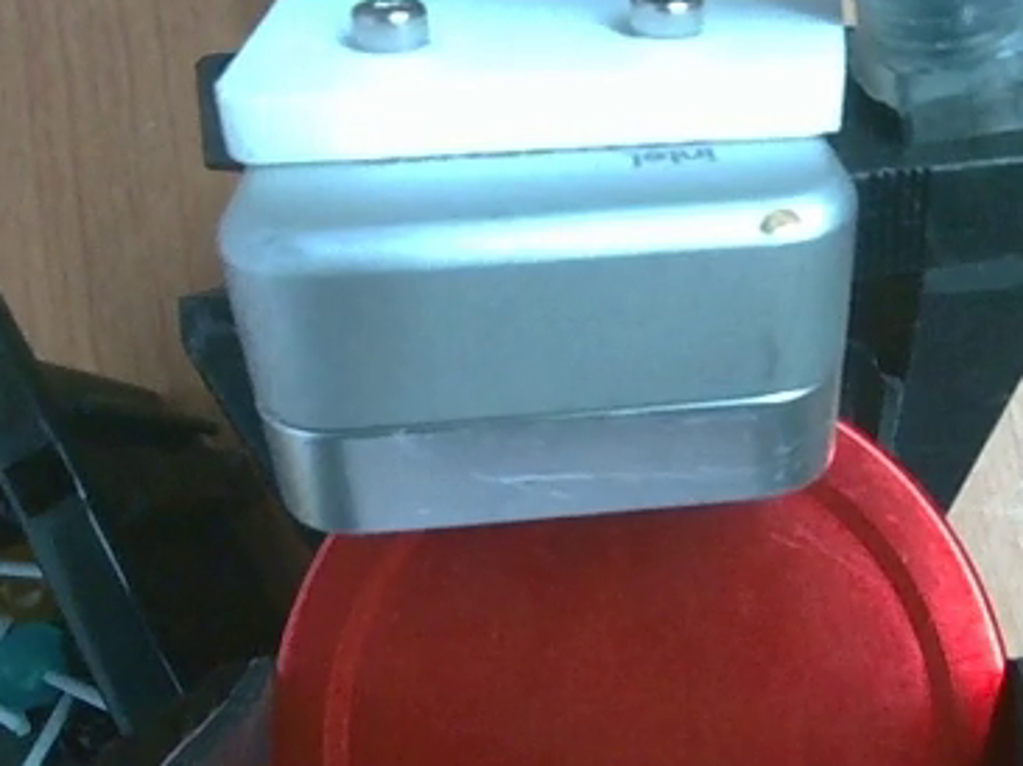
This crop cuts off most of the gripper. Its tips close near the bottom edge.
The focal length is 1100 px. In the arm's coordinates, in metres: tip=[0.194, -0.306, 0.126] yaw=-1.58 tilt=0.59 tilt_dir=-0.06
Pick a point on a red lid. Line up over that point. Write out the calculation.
Red lid: at (627, 759)
Going straight down, the gripper lands at: (646, 737)
Gap right in the picture: about -0.002 m
Gap up in the picture: about -0.001 m
Picture right, in the arm's axes = (cos(yaw), sin(yaw)) = (cos(-1.58), sin(-1.58)) = (-0.009, -1.000)
Picture up, in the arm's axes = (-sin(yaw), cos(yaw)) = (1.000, -0.009)
Move = gap right * picture right + gap up * picture up = -0.002 * (-0.009, -1.000) + (-0.001) * (1.000, -0.009) = (-0.001, 0.002) m
New position = tip + move = (0.194, -0.306) + (-0.001, 0.002) = (0.193, -0.304) m
Length of the move = sqrt((-0.001)^2 + 0.002^2) = 0.002 m
Lined up before moving (within 0.02 m)? 0.002 < 0.02, so yes
